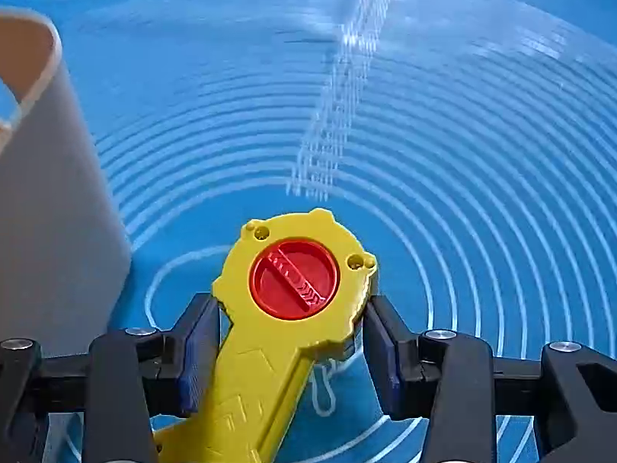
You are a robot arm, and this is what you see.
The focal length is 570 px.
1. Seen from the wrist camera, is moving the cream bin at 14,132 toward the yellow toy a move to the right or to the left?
right
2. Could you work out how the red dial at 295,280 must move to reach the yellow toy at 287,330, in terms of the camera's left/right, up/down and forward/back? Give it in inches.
left 0.1 inches; down 0.4 inches; back 0.4 inches
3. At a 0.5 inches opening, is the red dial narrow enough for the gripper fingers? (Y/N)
N
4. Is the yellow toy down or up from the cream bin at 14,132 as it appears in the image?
down
